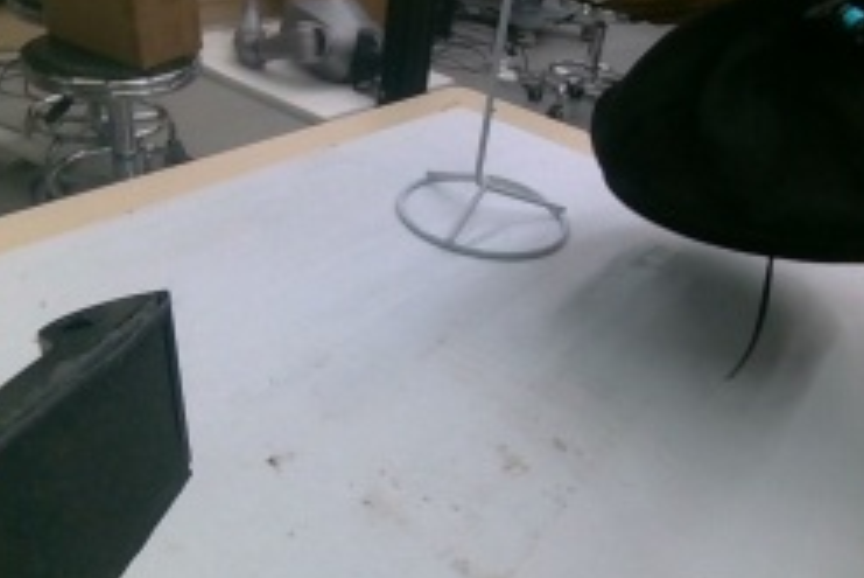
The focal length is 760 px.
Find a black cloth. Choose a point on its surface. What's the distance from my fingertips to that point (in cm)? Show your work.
Where the fingertips would meet: pixel (533, 334), depth ≈ 11.4 cm
Black cloth: pixel (771, 145), depth ≈ 43.4 cm
Ahead = object depth − fingertip depth = 43.4 − 11.4 = 32.0 cm
Right of the fingertips ≈ 16.3 cm
Down from the fingertips ≈ -8.7 cm
Straight-line distance = √(ahead² + right² + down²) = √(32.0² + 16.3² + (-8.7)²) = 37.0 cm
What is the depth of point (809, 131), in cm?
43.0
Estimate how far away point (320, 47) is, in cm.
268.0
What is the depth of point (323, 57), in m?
2.674
